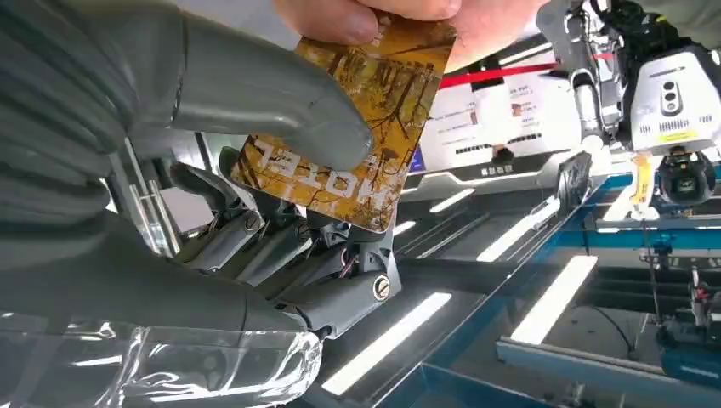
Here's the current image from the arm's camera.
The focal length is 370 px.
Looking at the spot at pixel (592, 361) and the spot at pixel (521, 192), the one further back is the spot at pixel (521, 192).
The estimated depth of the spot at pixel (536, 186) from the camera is 7.14m.
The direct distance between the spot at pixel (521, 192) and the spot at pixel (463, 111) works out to 1.98m.
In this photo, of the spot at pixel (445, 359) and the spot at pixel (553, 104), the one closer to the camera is the spot at pixel (445, 359).
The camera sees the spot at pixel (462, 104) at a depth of 7.30m.
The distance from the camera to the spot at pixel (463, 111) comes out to 7.33m.
